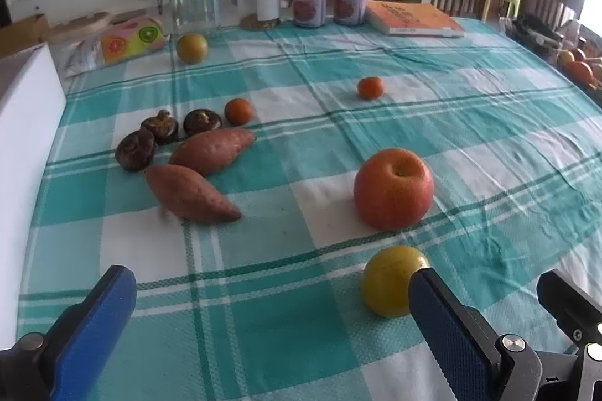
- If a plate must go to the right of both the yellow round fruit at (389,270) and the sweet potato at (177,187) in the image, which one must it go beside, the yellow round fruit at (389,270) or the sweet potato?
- the yellow round fruit
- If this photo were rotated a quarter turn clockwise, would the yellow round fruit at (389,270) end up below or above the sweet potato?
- below
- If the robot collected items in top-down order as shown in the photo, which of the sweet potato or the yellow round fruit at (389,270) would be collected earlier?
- the sweet potato
